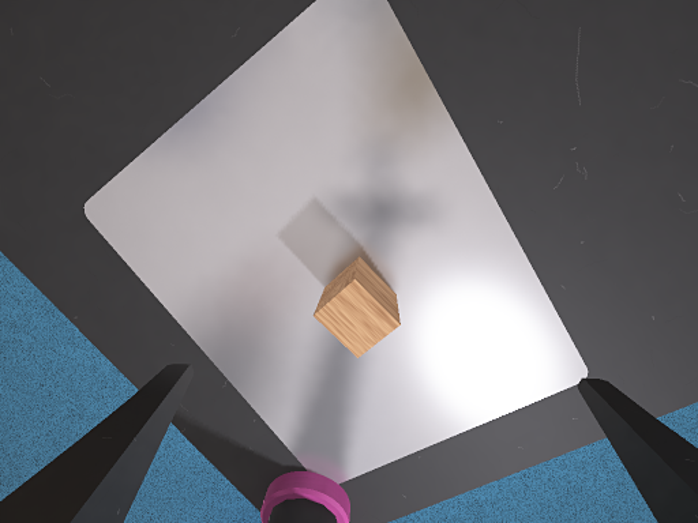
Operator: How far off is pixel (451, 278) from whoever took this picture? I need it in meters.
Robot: About 0.246 m.
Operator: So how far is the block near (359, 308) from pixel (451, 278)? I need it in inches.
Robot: About 3.4 in.
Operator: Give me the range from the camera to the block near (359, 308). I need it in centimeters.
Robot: About 20.6 cm.
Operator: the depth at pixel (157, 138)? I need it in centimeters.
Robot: About 23.3 cm.
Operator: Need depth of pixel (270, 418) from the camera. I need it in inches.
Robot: About 12.0 in.
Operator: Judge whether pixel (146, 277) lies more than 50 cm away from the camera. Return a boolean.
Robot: False
